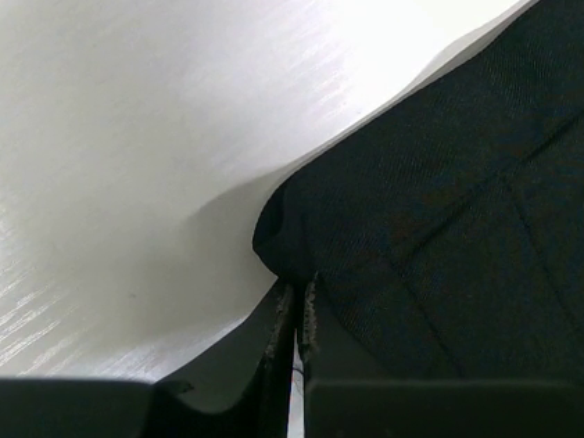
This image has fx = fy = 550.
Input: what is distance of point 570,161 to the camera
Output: roughly 16.7 cm
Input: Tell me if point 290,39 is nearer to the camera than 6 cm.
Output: no
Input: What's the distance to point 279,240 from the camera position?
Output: roughly 14.6 cm
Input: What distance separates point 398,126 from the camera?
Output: roughly 15.0 cm
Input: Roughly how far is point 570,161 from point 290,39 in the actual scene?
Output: roughly 9.8 cm
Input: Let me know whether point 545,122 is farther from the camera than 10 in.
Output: no
